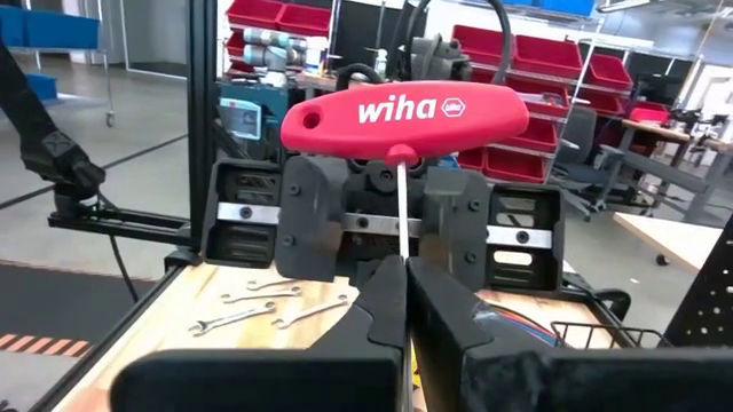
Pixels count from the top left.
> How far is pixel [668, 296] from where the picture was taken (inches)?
97.2 in
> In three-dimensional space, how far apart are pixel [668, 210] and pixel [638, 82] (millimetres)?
1289 mm
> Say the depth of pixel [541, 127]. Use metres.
3.465 m
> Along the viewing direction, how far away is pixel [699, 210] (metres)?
3.042 m
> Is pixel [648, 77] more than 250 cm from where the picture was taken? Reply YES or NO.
YES
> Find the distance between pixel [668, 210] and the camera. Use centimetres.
353.0 cm
